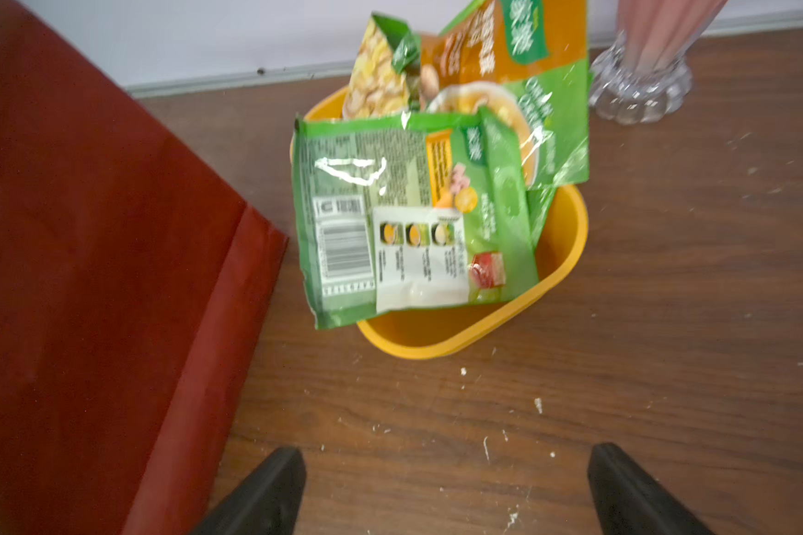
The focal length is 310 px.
Pushing it away from the image centre, which direction does the yellow tray near x=568, y=228 go: left or right?
1: right
2: left
Answer: 1
If the yellow tray near x=568, y=228 were slid sideways to the nearer side edge of the photo, which edge would it reach, right or left?
1: left
2: right
Answer: 2
